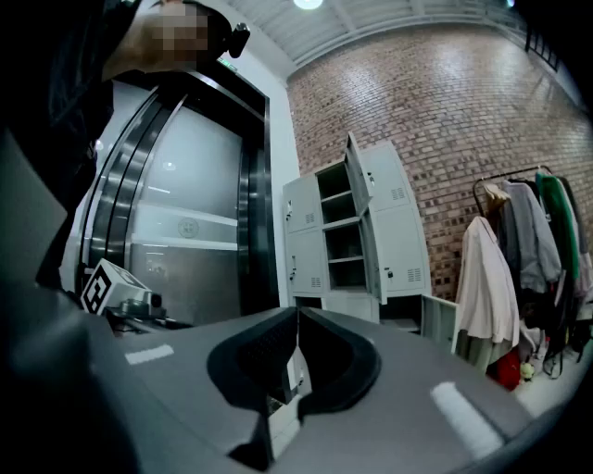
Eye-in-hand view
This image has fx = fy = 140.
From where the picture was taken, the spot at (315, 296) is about 95.3 cm away.
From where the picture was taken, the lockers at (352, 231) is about 106.1 cm away.
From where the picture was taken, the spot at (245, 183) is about 123.5 cm away.
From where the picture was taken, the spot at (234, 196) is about 113.3 cm away.
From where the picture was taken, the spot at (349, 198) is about 99.6 cm away.
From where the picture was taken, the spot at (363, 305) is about 75.7 cm away.
